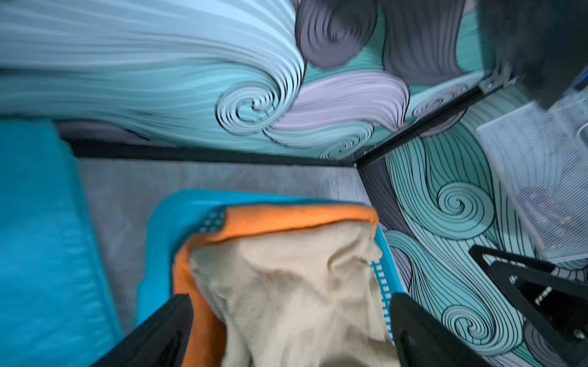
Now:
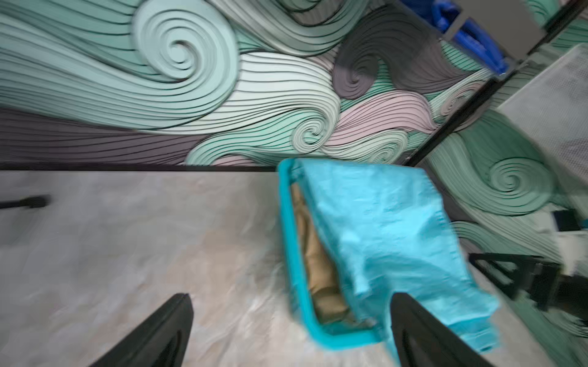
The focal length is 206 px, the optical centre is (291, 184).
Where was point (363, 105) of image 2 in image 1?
[335, 81]
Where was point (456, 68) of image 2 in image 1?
[455, 61]
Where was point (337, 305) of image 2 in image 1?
out of view
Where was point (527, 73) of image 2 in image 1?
[512, 93]
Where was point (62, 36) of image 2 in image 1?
out of view
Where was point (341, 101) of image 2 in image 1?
[305, 66]
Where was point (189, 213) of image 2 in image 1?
out of view
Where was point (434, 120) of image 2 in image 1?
[403, 119]
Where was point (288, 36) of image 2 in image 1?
out of view
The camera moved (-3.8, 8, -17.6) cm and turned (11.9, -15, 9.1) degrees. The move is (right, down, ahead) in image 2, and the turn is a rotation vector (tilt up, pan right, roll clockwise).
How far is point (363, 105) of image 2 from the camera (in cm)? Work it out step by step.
Match in image 1: (335, 81)
Lens distortion: small, but non-square pixels can throw off triangulation
Estimated depth ≈ 50.6 cm
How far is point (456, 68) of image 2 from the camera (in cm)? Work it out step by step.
Match in image 1: (455, 61)
Lens distortion: small, but non-square pixels can throw off triangulation
Estimated depth ≈ 52.5 cm
